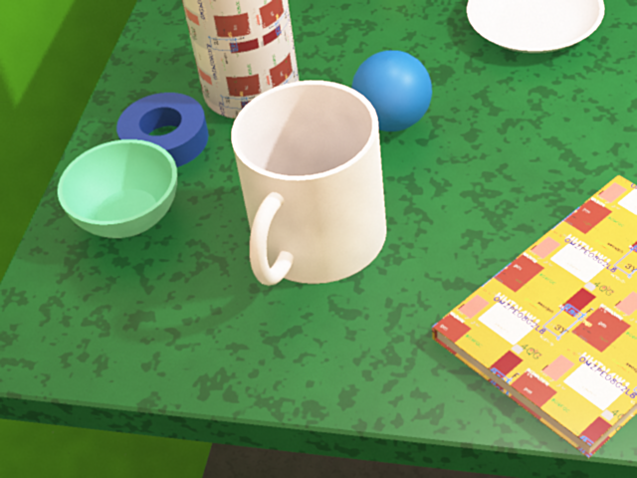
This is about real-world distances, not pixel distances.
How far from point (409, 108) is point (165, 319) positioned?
0.743 ft

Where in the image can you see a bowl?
(118, 187)

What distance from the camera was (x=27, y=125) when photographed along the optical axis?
3.508 ft

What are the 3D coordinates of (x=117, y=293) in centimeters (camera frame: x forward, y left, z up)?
(76.9, 13.3, -3.6)

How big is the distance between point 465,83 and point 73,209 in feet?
1.008

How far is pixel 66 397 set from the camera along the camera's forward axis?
0.715 m

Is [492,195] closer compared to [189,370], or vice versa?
[189,370]

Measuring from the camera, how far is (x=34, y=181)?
109.2 centimetres

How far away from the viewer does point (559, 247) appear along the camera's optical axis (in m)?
0.741

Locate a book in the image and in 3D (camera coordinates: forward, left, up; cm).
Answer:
(562,323), at (70.0, -14.7, -5.1)

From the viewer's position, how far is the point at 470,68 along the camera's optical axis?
2.920 feet

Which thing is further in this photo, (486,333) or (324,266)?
(324,266)

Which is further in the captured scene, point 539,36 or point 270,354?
point 539,36

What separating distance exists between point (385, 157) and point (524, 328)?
189 millimetres

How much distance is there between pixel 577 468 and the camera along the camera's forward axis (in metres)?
0.659

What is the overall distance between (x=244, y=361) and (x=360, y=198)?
12.4 centimetres

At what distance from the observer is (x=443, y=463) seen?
68.3 centimetres

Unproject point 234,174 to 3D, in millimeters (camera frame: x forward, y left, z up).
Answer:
(835, 61, 46)

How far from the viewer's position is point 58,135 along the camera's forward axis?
44.73 inches
